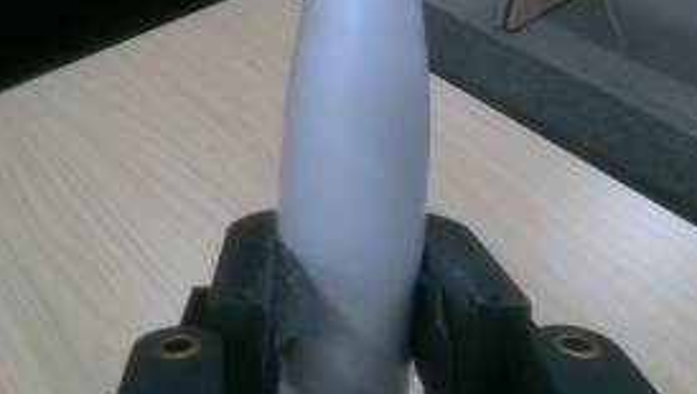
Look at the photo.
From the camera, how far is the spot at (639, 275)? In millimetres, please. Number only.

369

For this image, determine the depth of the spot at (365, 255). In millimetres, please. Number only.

85

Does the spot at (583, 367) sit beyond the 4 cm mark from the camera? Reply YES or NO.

YES

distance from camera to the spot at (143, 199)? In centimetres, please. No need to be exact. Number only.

39

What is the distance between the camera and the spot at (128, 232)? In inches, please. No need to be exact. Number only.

14

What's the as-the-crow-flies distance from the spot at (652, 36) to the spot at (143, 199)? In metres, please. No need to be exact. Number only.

1.71

